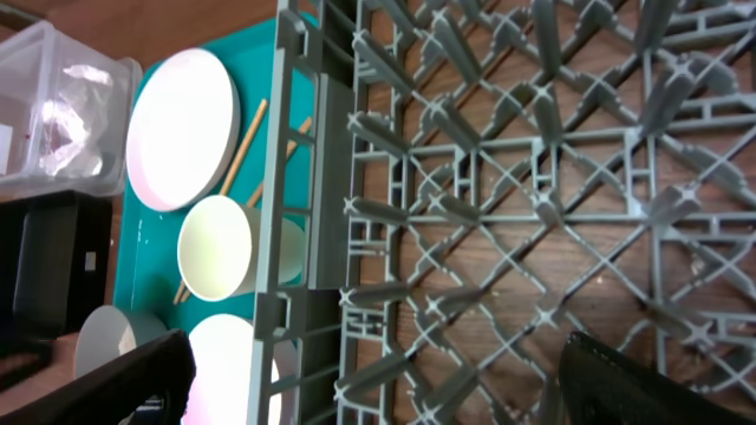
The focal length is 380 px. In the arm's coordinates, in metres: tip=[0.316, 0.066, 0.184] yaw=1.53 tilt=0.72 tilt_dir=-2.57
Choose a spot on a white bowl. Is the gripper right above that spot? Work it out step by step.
White bowl: pixel (182, 137)
Spot straight below the gripper: (500, 296)
Gap right in the picture ≈ -0.354 m
Gap up in the picture ≈ 0.170 m
Picture right, in the arm's axes = (cos(yaw), sin(yaw)) = (cos(1.53), sin(1.53)) = (0.041, 0.999)
Picture up, in the arm's axes = (-sin(yaw), cos(yaw)) = (-0.999, 0.041)
Move = gap right × picture right + gap up × picture up = -0.354 × (0.041, 0.999) + 0.170 × (-0.999, 0.041) = (-0.184, -0.347) m
Goal = tip + move = (0.316, 0.066) + (-0.184, -0.347) = (0.132, -0.281) m
Distance to move = √((-0.184)² + (-0.347)²) = 0.393 m
Lined up (within 0.02 m)? 0.393 ≥ 0.02, so no
